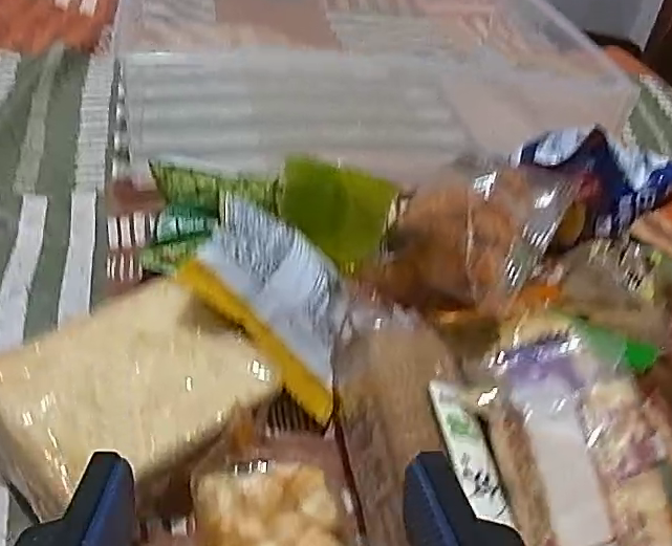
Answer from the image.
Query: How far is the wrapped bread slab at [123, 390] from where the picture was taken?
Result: Close to 162 mm.
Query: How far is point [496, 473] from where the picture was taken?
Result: Close to 164 mm.
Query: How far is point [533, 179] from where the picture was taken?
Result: Close to 239 mm.
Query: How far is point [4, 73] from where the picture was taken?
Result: Close to 321 mm.
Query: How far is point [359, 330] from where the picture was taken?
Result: Close to 205 mm.
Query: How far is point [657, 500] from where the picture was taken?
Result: Close to 152 mm.
